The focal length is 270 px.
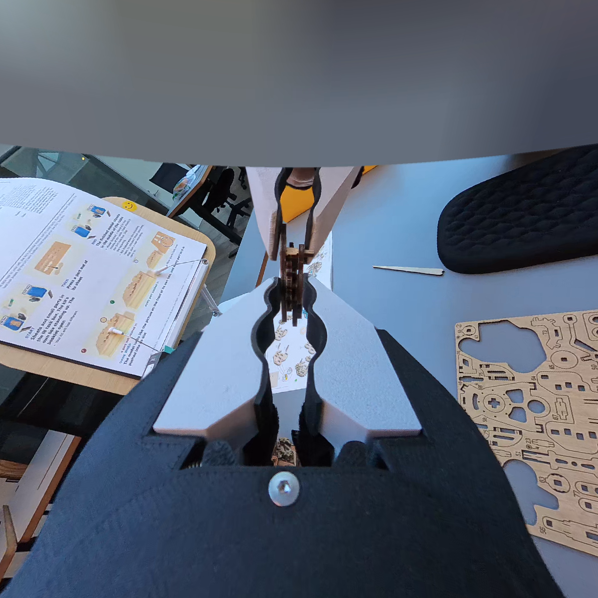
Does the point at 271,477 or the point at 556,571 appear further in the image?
the point at 556,571

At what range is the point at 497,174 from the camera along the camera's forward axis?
345 mm

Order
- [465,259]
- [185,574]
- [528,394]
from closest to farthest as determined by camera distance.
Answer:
1. [185,574]
2. [528,394]
3. [465,259]

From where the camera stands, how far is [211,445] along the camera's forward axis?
59mm

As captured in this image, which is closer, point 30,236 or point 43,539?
point 43,539

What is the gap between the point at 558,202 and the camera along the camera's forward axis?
0.264 metres

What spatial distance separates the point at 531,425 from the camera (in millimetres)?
211

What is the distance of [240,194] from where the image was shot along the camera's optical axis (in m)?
4.042

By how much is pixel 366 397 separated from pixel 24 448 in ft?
8.369

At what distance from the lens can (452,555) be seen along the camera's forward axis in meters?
0.042

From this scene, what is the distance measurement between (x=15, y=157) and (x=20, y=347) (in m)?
4.802

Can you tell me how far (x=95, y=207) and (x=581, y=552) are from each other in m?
0.711

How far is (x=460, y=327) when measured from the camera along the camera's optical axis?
0.924ft

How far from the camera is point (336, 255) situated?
19.20 inches

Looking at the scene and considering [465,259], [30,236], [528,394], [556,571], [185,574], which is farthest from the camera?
[30,236]

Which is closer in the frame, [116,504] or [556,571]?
[116,504]

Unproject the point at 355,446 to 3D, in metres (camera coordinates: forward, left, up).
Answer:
(0.060, -0.013, -0.033)

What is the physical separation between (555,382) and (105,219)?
65.2 cm

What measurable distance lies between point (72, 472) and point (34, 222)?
1.859 ft

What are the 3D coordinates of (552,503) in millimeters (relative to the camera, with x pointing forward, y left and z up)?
(186, -175, -142)

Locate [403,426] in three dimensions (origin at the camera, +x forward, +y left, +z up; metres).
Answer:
(0.065, -0.025, -0.031)

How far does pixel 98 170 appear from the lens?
4.089 m

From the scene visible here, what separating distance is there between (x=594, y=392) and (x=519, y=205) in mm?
191
